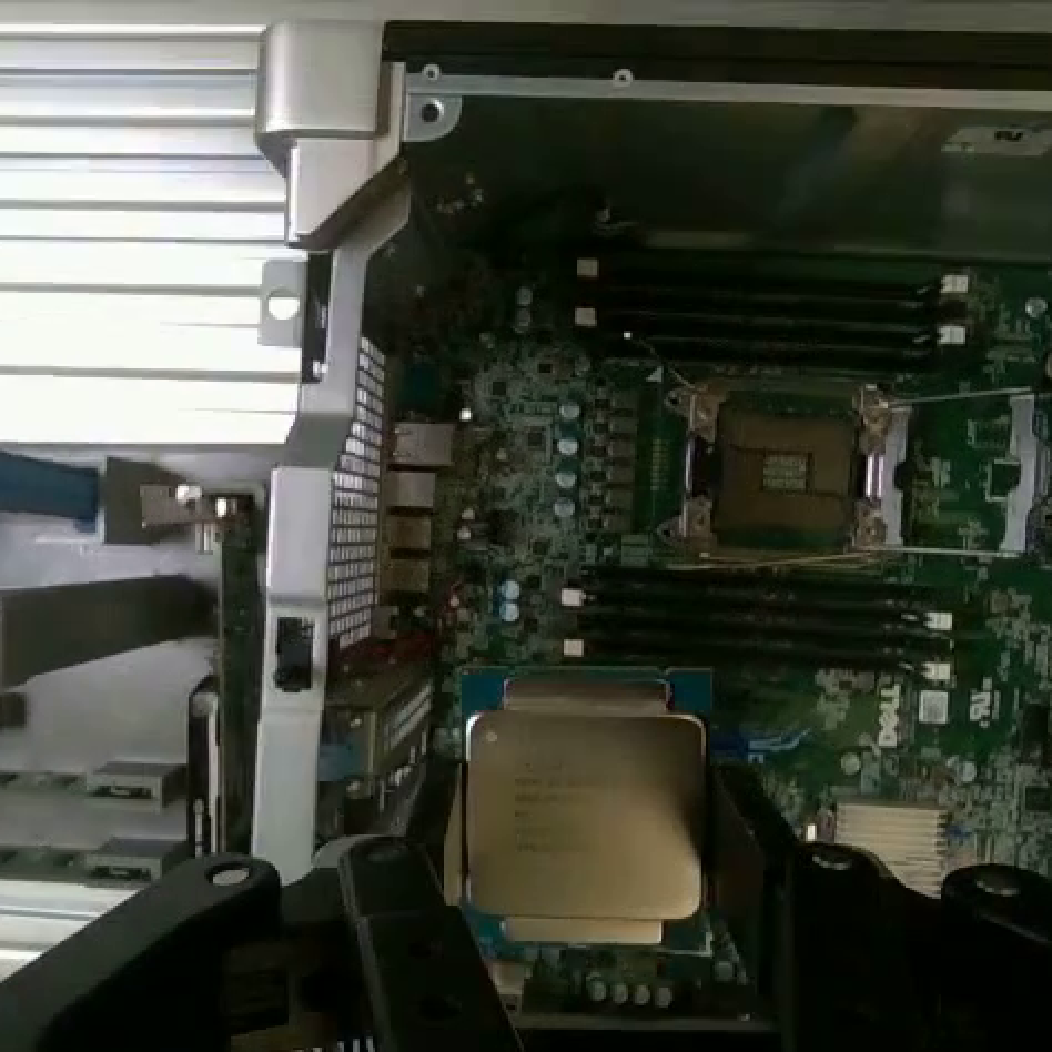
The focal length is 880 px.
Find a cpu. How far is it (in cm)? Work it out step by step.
Position in the image: (582, 815)
Endpoints: (569, 943), (593, 707)
Span in the image = sqrt((593 - 569)^2 + (943 - 707)^2) = 237 px
Real span: about 4.0 cm
Depth = focal length * real span / span in the image = 880 * 4.0 / 237 = 14.9 cm
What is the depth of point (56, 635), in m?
0.299
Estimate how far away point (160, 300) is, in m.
0.411
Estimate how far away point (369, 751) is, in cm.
28.7
